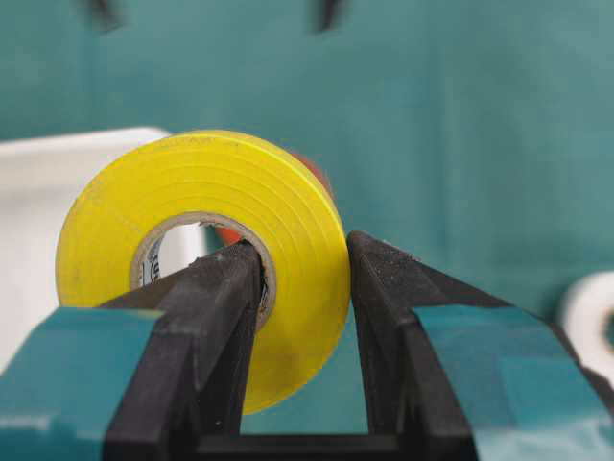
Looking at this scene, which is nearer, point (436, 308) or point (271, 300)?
point (436, 308)

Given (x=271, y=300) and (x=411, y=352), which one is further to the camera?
(x=271, y=300)

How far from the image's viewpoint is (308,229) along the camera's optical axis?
14.9 cm

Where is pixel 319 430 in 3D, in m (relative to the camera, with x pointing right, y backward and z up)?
(0.015, -0.412, -0.138)

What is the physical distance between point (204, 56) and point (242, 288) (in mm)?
334

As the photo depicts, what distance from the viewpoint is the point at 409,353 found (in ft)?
0.28

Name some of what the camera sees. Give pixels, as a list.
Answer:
- yellow tape (206, 245)

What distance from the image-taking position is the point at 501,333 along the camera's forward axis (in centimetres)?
8.6

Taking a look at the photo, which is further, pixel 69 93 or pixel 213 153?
pixel 69 93

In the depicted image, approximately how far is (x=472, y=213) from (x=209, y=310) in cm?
34.6

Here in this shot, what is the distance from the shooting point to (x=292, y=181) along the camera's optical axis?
14.6 cm

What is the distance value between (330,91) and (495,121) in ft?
0.38

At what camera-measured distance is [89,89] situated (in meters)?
0.43

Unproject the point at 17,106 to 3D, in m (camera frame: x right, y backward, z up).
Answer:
(-0.197, -0.428, 0.084)

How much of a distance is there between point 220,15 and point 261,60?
44 mm

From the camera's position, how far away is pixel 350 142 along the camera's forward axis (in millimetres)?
422

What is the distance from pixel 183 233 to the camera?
0.38m

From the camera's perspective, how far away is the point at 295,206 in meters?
0.15
